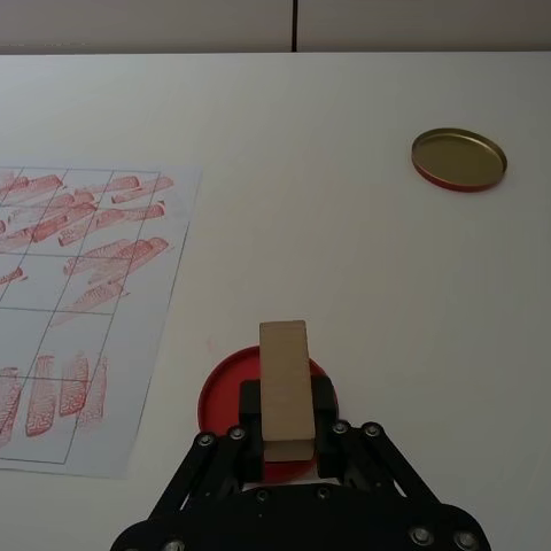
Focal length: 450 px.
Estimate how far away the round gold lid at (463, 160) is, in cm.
31.4
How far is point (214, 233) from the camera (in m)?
0.28
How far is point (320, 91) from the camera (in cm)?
37.2
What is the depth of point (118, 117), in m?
0.35
